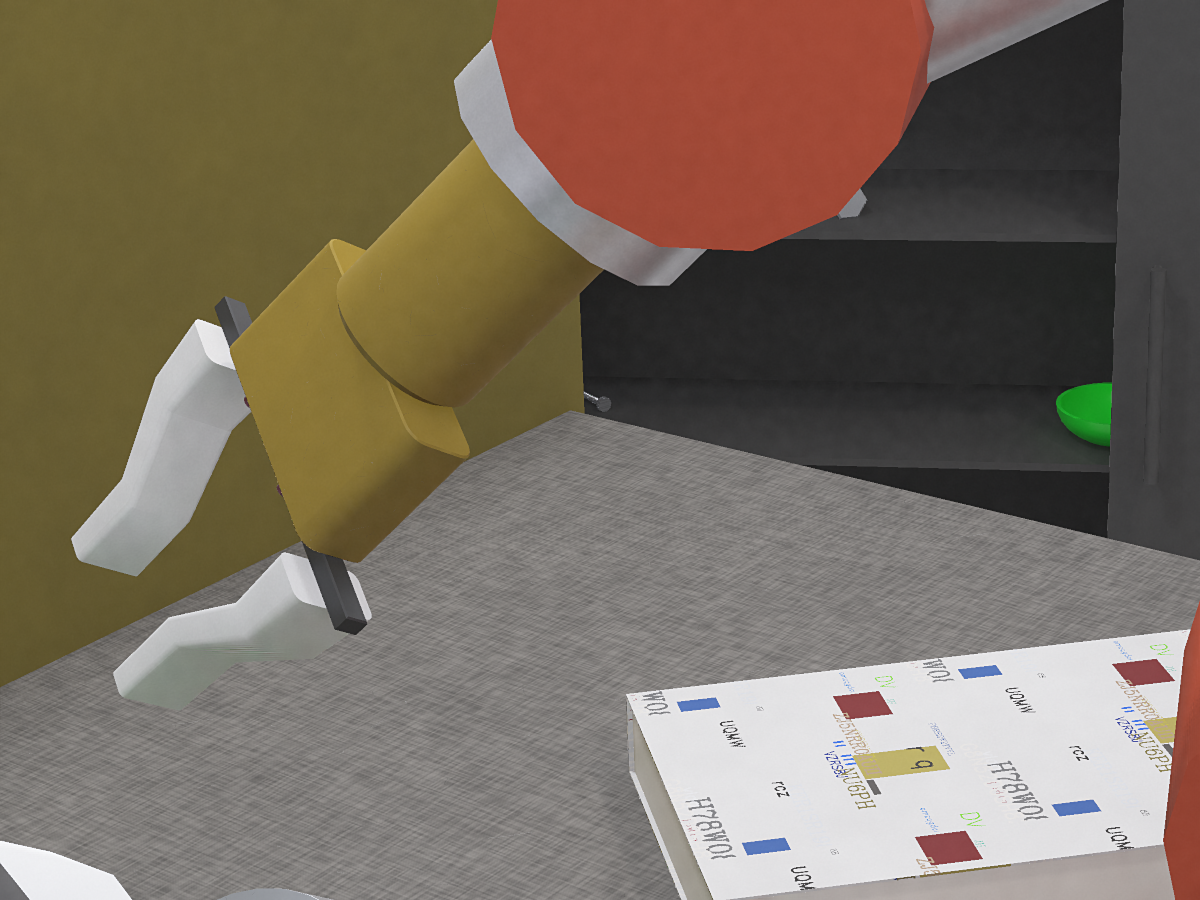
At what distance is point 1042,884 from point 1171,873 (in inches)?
9.79

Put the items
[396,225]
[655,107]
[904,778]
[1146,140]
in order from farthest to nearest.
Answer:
[1146,140] > [904,778] > [396,225] > [655,107]

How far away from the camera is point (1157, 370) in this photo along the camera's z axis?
1.976 m

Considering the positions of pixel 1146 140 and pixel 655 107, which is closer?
pixel 655 107

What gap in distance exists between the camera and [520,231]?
73.1 centimetres

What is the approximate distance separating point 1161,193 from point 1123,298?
0.082 metres

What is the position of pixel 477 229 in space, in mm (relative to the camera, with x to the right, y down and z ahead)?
(-32, -58, 734)

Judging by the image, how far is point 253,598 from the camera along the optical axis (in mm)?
771

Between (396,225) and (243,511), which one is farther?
(243,511)

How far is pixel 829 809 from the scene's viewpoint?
39.05 inches

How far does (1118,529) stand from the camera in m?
2.062

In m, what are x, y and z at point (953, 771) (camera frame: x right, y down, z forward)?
(0.129, 0.118, 1.015)

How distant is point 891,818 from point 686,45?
1.303 ft

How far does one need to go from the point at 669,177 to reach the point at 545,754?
471 millimetres

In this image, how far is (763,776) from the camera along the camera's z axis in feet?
3.336

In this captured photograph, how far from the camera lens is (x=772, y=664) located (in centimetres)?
118.2

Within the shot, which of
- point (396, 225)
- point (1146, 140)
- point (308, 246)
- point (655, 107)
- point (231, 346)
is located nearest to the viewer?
point (655, 107)

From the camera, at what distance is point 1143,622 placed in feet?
3.958

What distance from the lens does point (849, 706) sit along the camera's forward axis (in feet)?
3.500

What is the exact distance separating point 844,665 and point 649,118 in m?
0.536

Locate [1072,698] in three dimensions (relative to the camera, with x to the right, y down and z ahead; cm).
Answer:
(18.2, 9.5, 106.6)

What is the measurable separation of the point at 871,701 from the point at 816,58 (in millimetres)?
452

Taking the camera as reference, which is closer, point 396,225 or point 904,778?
point 396,225
